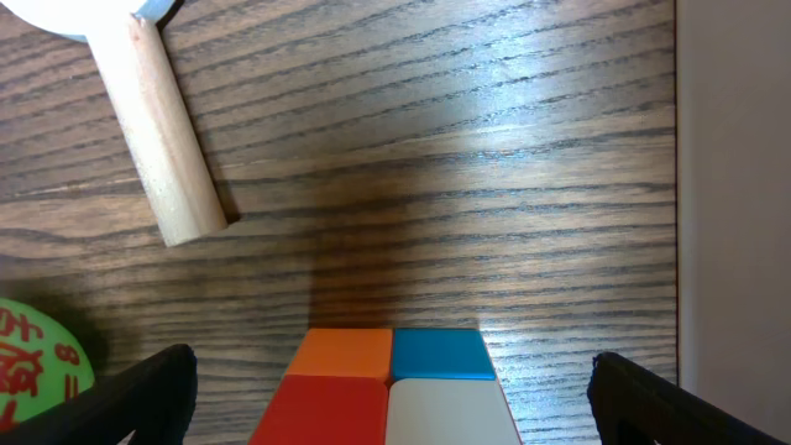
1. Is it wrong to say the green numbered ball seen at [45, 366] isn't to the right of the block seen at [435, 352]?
no
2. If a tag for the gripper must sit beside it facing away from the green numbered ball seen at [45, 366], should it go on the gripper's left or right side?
right
